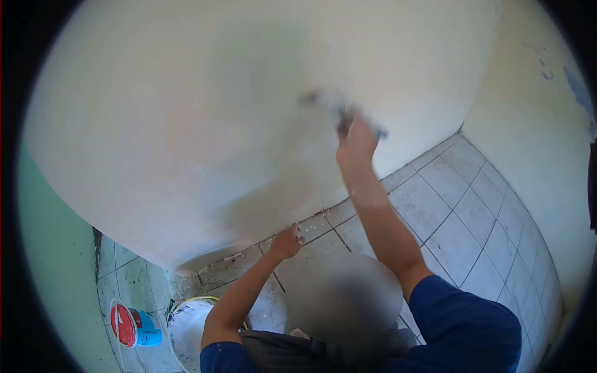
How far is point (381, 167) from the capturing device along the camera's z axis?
2.941 ft

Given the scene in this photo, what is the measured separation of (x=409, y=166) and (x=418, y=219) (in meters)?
0.36

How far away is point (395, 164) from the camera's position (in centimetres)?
94.3

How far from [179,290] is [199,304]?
30.8 cm

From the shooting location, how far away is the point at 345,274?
20.81 inches

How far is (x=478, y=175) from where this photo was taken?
1004 mm

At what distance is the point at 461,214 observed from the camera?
32.36 inches

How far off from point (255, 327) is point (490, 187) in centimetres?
163.4

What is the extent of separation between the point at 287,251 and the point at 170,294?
25.16 inches

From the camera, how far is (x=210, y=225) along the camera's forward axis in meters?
0.52

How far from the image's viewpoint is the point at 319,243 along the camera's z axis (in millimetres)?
769

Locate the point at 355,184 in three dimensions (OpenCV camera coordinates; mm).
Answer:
(68, 0, 294)

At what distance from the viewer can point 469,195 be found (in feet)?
2.97

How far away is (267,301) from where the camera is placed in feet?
1.96

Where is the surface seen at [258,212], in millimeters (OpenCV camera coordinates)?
(-174, 88, 601)

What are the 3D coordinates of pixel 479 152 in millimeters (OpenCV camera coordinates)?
(1465, -281, 1171)

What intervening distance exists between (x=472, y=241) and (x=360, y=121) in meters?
0.97

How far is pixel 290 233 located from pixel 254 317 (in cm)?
38.5
